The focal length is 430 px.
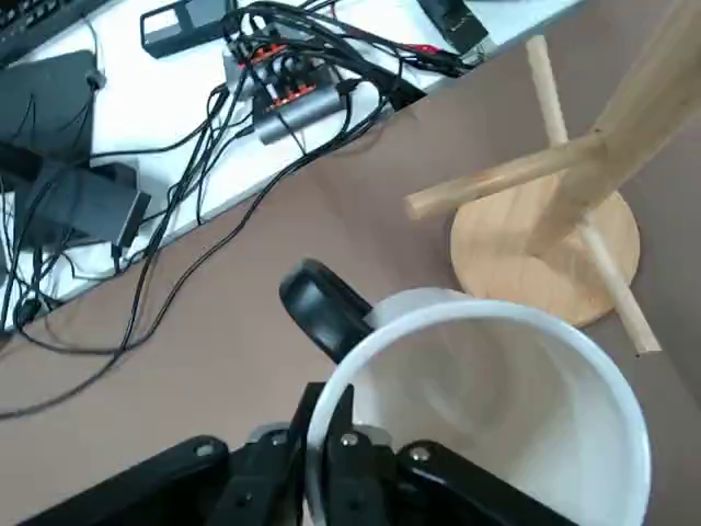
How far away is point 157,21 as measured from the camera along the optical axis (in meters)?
0.50

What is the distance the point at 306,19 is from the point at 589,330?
1.219 ft

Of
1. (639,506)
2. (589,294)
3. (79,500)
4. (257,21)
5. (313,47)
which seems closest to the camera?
(79,500)

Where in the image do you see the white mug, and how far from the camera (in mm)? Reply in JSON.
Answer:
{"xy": [497, 404], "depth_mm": 175}

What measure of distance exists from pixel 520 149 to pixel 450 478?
362 millimetres

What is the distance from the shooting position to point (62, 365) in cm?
48.7

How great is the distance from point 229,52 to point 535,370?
45.2 cm

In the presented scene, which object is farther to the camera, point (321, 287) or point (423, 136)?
point (423, 136)

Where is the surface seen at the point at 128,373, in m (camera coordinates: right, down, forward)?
(-0.245, 0.114, 0.463)

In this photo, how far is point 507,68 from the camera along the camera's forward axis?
0.40 metres

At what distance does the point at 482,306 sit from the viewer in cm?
11.2

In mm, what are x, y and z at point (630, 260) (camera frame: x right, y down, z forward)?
(230, -7, 348)

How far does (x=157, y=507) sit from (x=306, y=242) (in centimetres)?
35.1

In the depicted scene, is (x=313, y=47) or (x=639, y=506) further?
(x=313, y=47)

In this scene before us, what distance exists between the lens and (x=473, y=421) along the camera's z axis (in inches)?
7.12

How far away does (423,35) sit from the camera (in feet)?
1.44

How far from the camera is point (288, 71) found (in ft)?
1.39

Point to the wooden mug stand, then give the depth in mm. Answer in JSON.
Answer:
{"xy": [544, 252], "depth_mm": 356}

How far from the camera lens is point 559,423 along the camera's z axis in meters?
0.15
